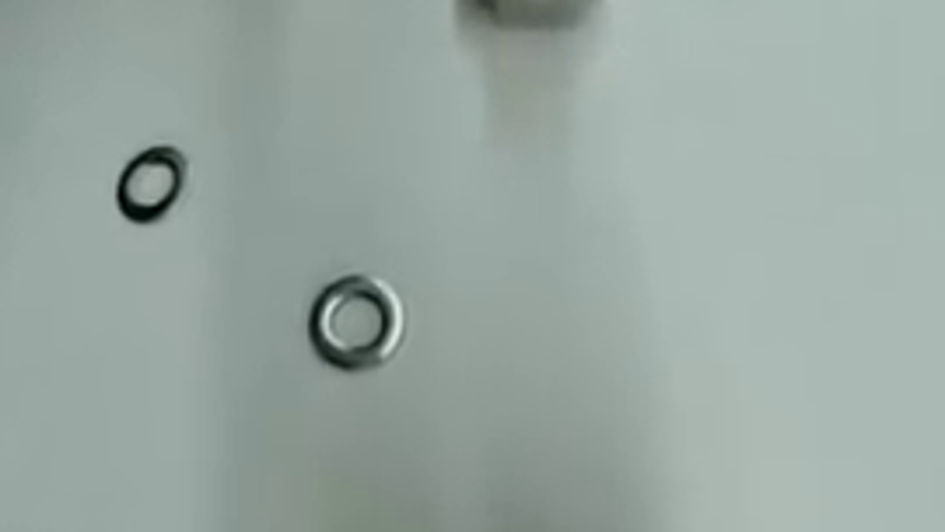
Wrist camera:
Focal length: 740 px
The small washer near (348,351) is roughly 2 cm across.
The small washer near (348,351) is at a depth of 15 cm.
